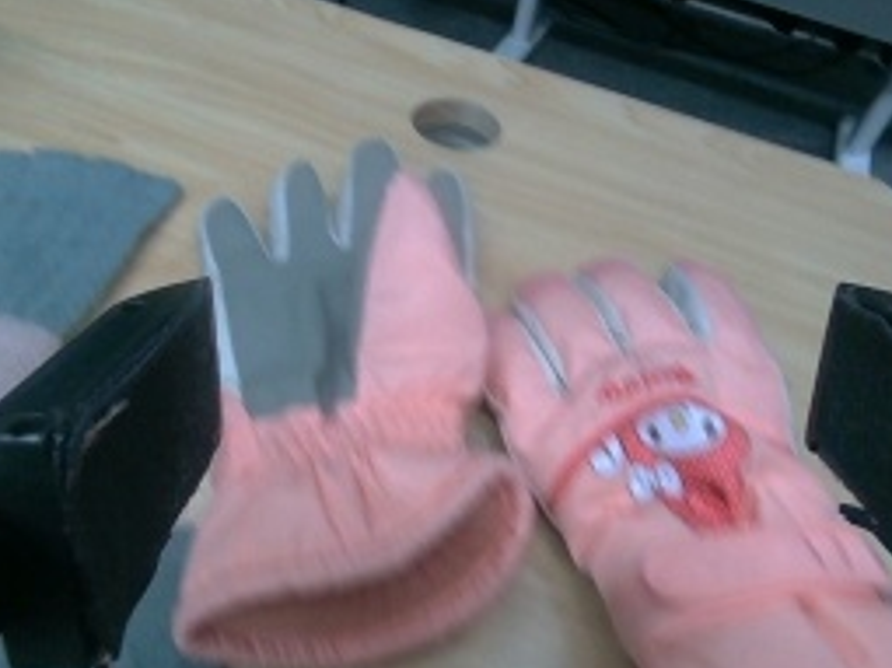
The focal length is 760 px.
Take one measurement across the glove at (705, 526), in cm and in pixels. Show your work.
Physical size ≈ 7.3 cm
Edges: (603, 591), (802, 467)
Apparent size = √((802 - 603)² + (591 - 467)²) = 234 px
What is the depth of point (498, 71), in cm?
46.6
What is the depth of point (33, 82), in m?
0.40
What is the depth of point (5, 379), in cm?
25.3
